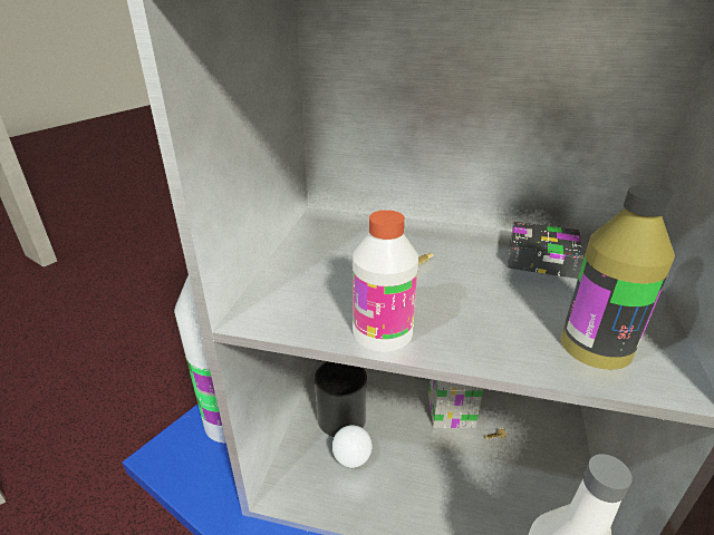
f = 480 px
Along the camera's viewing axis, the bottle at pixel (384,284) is 41.1 centimetres out.
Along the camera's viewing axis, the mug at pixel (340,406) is 70.0 centimetres out.
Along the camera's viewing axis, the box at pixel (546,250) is 55.3 centimetres out.
